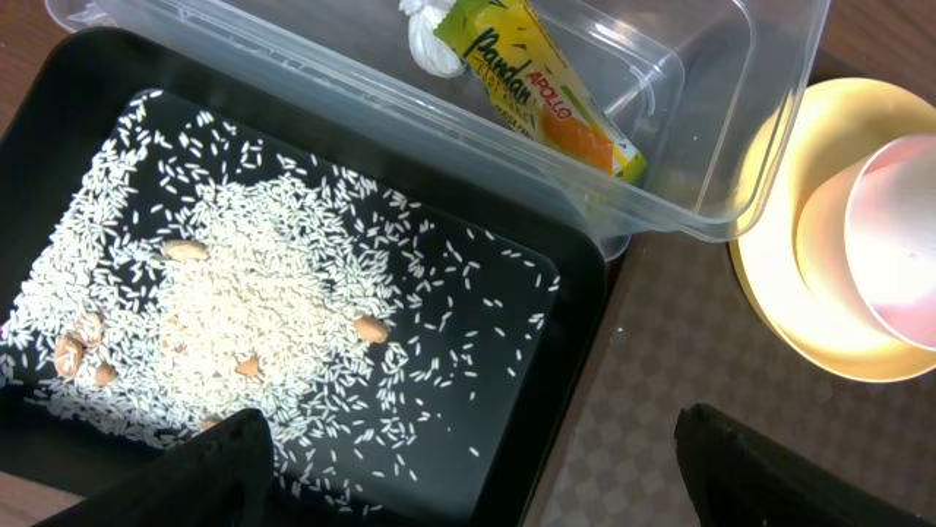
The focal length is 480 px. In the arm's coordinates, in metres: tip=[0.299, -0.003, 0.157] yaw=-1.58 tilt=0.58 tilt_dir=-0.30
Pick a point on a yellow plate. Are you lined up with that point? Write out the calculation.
Yellow plate: pixel (859, 111)
Spot straight below the gripper: (411, 353)
Offset right in the image ≈ 0.288 m
Offset up in the image ≈ 0.155 m
Image right, in the arm's axes = (cos(yaw), sin(yaw)) = (cos(-1.58), sin(-1.58)) = (-0.009, -1.000)
Image up, in the arm's axes = (-sin(yaw), cos(yaw)) = (1.000, -0.009)
Move = offset right · image right + offset up · image up = 0.288 · (-0.009, -1.000) + 0.155 · (1.000, -0.009) = (0.152, -0.289) m
Goal = tip + move = (0.299, -0.003) + (0.152, -0.289) = (0.451, -0.292) m
Length of the move = √(0.152² + (-0.289)²) = 0.327 m
Lined up (within 0.02 m)? 0.327 ≥ 0.02, so no
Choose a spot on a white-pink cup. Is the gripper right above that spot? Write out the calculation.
White-pink cup: pixel (866, 229)
Spot straight below the gripper: (411, 353)
Offset right in the image ≈ 0.271 m
Offset up in the image ≈ 0.075 m
Image right, in the arm's axes = (cos(yaw), sin(yaw)) = (cos(-1.58), sin(-1.58)) = (-0.009, -1.000)
Image up, in the arm's axes = (-sin(yaw), cos(yaw)) = (1.000, -0.009)
Move = offset right · image right + offset up · image up = 0.271 · (-0.009, -1.000) + 0.075 · (1.000, -0.009) = (0.073, -0.272) m
Goal = tip + move = (0.299, -0.003) + (0.073, -0.272) = (0.372, -0.275) m
Length of the move = √(0.073² + (-0.272)²) = 0.282 m
Lined up (within 0.02 m)? 0.282 ≥ 0.02, so no
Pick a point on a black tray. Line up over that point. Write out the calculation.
Black tray: pixel (106, 65)
Spot straight below the gripper: (411, 353)
Offset right in the image ≈ -0.147 m
Offset up in the image ≈ 0.137 m
Image right, in the arm's axes = (cos(yaw), sin(yaw)) = (cos(-1.58), sin(-1.58)) = (-0.009, -1.000)
Image up, in the arm's axes = (-sin(yaw), cos(yaw)) = (1.000, -0.009)
Move = offset right · image right + offset up · image up = -0.147 · (-0.009, -1.000) + 0.137 · (1.000, -0.009) = (0.138, 0.146) m
Goal = tip + move = (0.299, -0.003) + (0.138, 0.146) = (0.437, 0.143) m
Length of the move = √(0.138² + 0.146²) = 0.201 m
Lined up before moving (within 0.02 m)? 0.201 ≥ 0.02, so no
